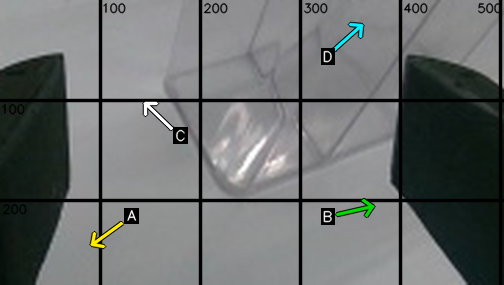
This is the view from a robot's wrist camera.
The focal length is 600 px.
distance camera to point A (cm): 19.6
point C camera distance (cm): 23.1
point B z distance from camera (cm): 23.2
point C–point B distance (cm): 9.4
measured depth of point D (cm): 15.4
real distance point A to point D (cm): 11.0
